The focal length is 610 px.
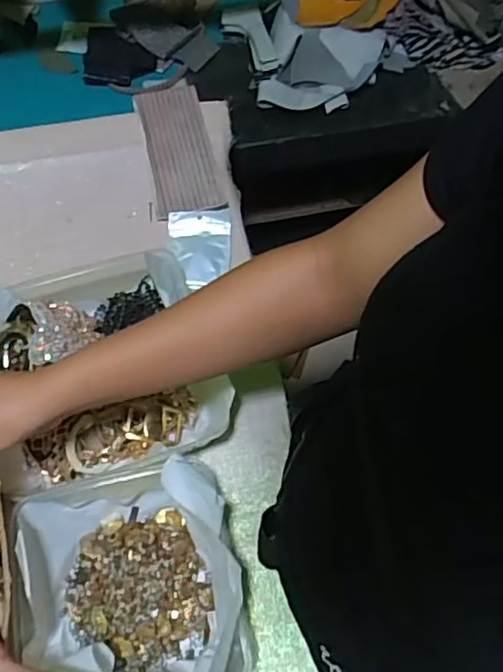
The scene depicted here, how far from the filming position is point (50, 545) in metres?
0.511

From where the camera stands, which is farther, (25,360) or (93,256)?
(93,256)

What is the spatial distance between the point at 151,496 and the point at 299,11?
765 mm

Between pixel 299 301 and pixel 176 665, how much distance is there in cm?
29.3

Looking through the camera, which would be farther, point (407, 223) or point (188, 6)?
point (188, 6)

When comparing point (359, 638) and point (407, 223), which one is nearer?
point (407, 223)

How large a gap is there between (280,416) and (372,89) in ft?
2.044

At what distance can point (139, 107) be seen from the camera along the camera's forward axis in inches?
28.24

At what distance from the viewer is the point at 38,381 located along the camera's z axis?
41.3 cm

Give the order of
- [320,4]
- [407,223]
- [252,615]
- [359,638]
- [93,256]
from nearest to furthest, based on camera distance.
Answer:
[407,223] → [359,638] → [252,615] → [93,256] → [320,4]

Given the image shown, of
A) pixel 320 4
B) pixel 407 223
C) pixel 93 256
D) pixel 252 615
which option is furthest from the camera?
pixel 320 4

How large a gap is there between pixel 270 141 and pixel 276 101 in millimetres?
73

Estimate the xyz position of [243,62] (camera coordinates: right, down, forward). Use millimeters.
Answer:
(-13, -460, 985)

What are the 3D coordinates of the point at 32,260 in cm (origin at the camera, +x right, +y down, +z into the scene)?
(-24.3, -8.5, 66.2)

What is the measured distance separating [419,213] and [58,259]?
1.523 ft

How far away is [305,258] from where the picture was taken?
0.406 meters

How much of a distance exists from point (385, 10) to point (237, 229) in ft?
1.699

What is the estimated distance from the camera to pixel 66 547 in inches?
20.49

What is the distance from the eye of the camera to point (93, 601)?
0.510 meters

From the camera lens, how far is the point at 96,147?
716 mm

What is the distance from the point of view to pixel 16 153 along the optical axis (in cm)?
69.9

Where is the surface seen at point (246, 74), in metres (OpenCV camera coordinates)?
(-0.008, -0.439, 0.986)

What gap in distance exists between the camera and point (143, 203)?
2.280 ft
